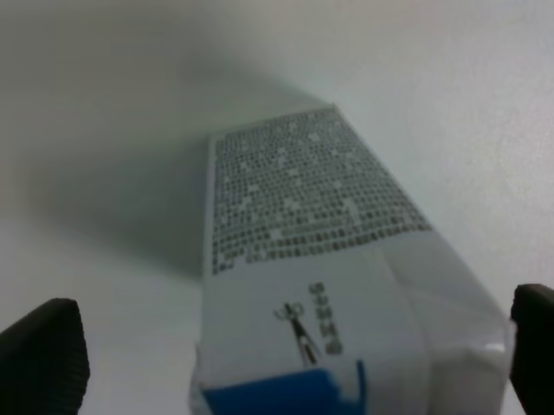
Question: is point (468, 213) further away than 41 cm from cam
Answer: no

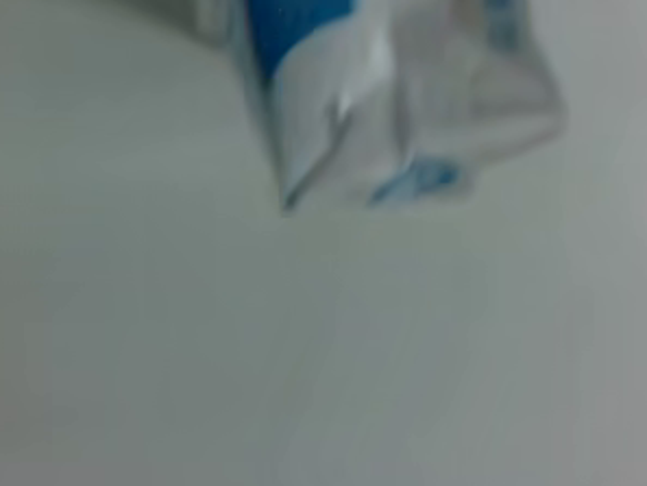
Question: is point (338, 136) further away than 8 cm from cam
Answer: yes

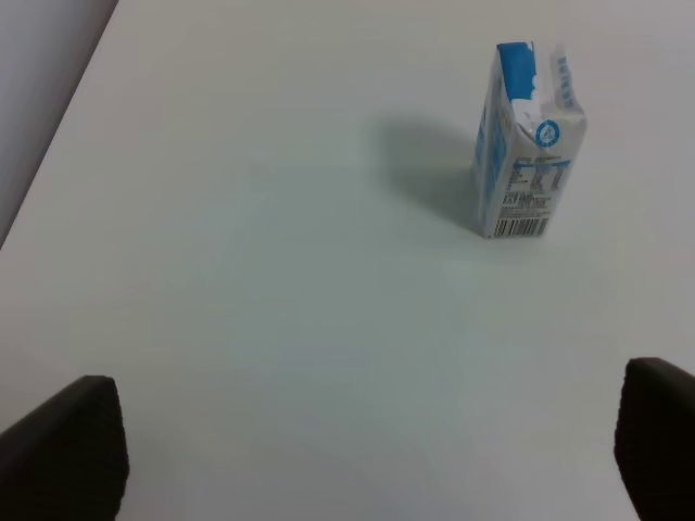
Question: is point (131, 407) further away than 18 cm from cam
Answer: yes

